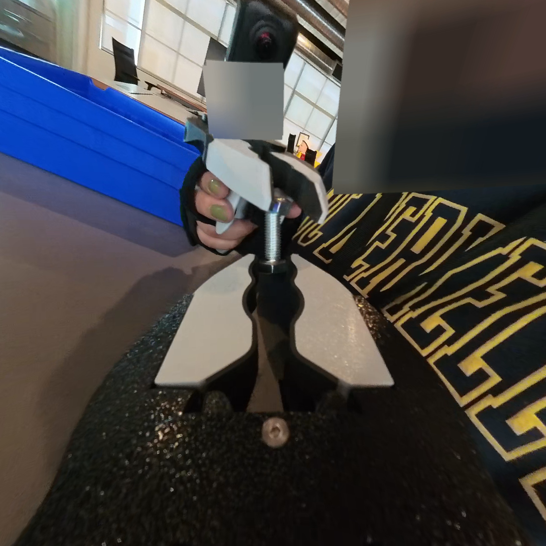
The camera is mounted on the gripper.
the point at (185, 15) depth from viewpoint: 459 cm.
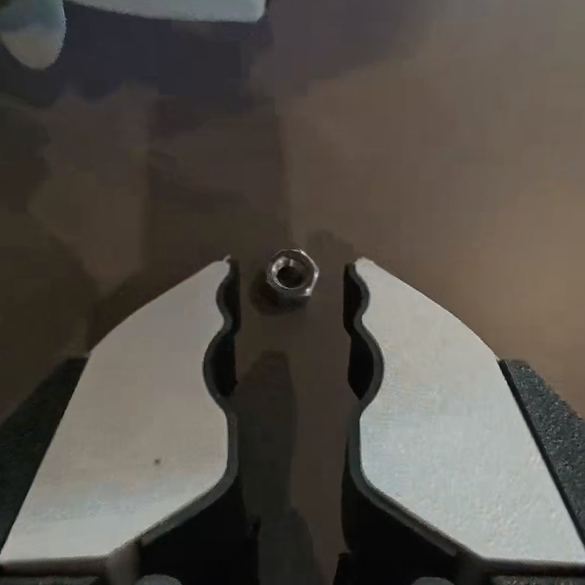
the point at (1, 410) depth from viewpoint: 15 cm.
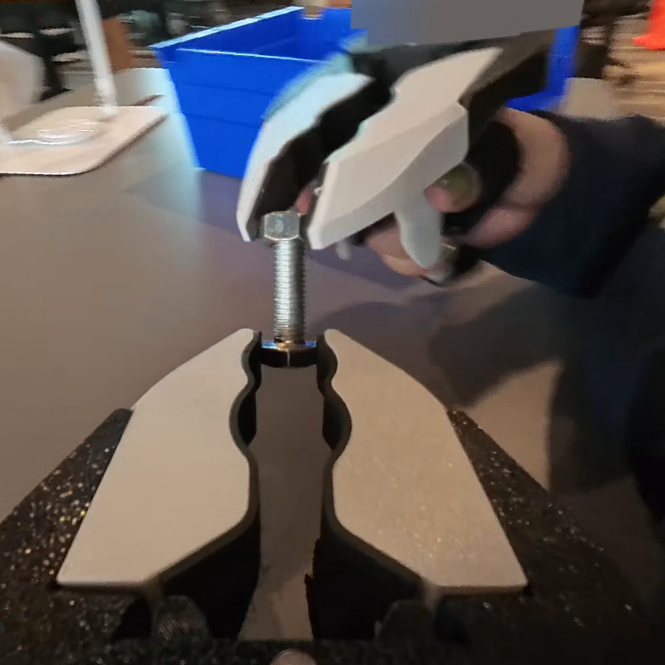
the point at (450, 300) depth from viewpoint: 29 cm.
